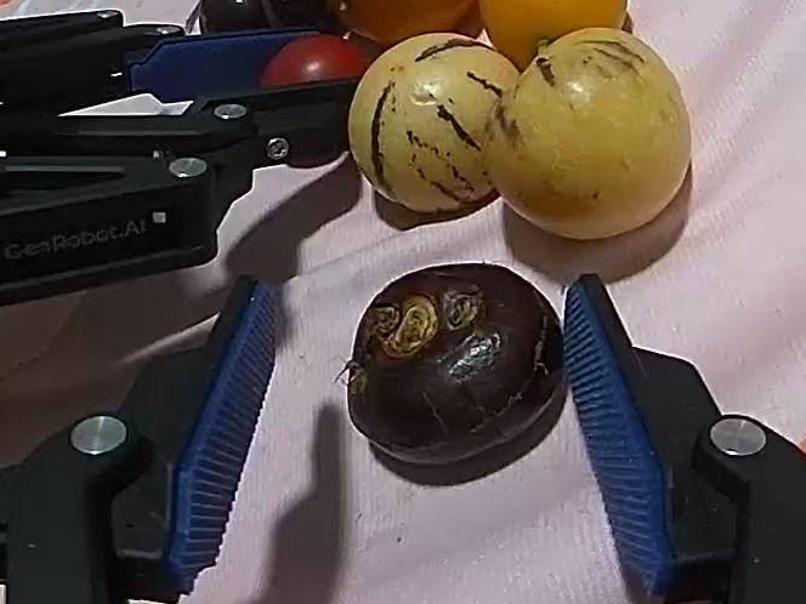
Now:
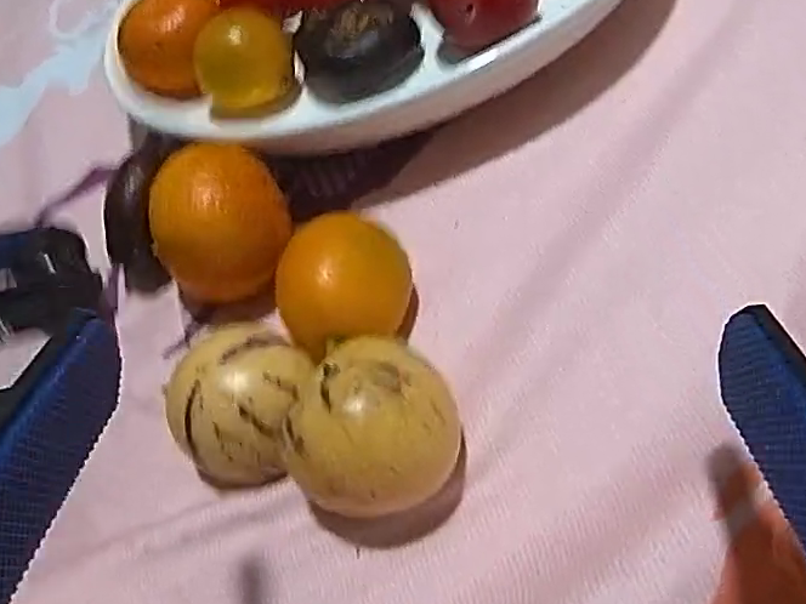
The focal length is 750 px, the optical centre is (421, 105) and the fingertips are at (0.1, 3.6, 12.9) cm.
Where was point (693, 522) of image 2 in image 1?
out of view
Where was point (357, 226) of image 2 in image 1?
out of view
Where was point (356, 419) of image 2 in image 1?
[583, 96]
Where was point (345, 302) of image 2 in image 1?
out of view
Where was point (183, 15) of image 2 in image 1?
out of view
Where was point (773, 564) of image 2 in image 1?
out of view
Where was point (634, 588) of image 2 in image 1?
out of view
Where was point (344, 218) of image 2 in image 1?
out of view
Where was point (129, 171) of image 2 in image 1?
out of view
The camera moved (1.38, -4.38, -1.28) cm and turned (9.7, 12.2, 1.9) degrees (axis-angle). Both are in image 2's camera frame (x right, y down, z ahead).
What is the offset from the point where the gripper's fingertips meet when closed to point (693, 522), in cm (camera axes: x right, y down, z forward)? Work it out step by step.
Match in image 1: out of view, so can't triangulate
Depth ≈ 12.4 cm
Right of the camera ≈ 5.4 cm
Down from the camera ≈ 8.2 cm
From the fingertips = (right, down, depth) − fingertips = (5.4, 8.2, 12.4) − (0.1, 3.6, 12.9) = (5.3, 4.6, -0.5) cm
Between the fingers? no
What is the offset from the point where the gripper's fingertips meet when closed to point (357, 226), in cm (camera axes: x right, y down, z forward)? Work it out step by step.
Match in image 1: out of view, so can't triangulate
Depth ≈ 19.4 cm
Right of the camera = (x − centre x) × depth / focal length = (357 − 421) × 19.4 / 750 = -1.7 cm
Down from the camera = (y − centre y) × depth / focal length = (226 − 105) × 19.4 / 750 = 3.1 cm
From the fingertips = (right, down, depth) − fingertips = (-1.7, 3.1, 19.4) − (0.1, 3.6, 12.9) = (-1.8, -0.5, 6.5) cm
Between the fingers? no
